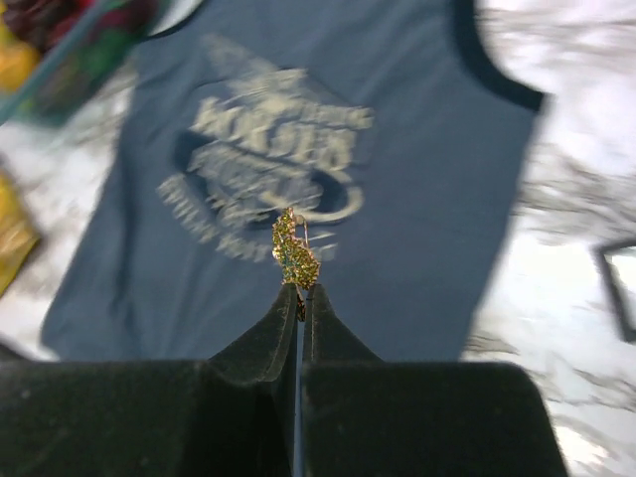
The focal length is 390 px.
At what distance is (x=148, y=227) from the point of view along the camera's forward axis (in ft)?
1.525

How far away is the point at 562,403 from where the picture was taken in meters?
0.283

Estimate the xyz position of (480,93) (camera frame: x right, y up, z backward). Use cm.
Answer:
(13.3, 12.2, -32.2)

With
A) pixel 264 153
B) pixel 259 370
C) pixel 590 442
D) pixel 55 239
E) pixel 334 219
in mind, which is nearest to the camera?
pixel 259 370

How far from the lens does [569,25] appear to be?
305 millimetres

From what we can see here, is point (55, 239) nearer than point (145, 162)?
No

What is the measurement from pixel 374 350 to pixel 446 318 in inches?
2.69

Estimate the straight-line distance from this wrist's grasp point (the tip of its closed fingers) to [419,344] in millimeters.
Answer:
208

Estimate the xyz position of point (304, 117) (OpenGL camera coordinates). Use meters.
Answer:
(-0.016, 0.123, -0.391)

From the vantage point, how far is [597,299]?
0.280 meters

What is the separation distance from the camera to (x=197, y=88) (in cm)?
45.4

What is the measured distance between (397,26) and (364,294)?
249 mm

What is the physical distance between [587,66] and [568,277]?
0.164 metres

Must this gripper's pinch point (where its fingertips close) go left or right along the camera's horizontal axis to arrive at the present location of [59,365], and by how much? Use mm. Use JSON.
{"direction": "left", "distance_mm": 17}

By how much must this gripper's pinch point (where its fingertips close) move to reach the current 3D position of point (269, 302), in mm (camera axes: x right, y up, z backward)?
(-44, -42, -238)

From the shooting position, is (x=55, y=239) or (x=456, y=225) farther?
(x=55, y=239)

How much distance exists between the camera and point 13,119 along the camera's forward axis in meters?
0.518

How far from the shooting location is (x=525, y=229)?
0.999ft

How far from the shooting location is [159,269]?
45.1cm

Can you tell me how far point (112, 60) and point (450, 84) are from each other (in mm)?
438

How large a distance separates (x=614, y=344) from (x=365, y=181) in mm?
228

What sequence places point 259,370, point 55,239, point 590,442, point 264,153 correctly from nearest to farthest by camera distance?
point 259,370
point 590,442
point 264,153
point 55,239

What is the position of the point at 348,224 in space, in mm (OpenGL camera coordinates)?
(26, 15, -362)

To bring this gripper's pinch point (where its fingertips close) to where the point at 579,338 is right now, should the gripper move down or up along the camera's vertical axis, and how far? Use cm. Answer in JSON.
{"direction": "down", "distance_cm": 5.2}

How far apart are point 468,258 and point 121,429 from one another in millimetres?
316

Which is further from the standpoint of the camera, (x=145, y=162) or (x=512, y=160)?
(x=145, y=162)

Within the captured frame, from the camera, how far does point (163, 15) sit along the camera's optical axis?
48.8 centimetres
